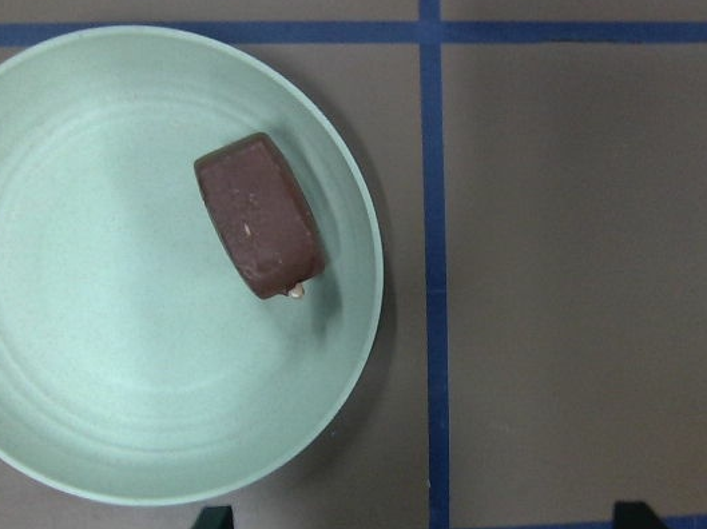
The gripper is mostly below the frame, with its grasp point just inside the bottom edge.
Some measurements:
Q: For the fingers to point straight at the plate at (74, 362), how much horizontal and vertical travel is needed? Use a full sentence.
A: Centering the claw on the plate means moving it 0.147 m to the left and 0.015 m up.
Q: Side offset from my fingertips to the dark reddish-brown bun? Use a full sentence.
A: The horizontal offset in the image from the tool tip to the dark reddish-brown bun is 0.055 m to the left.
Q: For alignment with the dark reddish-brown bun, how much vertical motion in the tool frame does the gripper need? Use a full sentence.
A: In the gripper's own frame, the dark reddish-brown bun's up/down displacement from the approach line is 0.080 m up.
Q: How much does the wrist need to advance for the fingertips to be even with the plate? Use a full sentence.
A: To be level with the plate, the gripper must still advance 0.122 m.
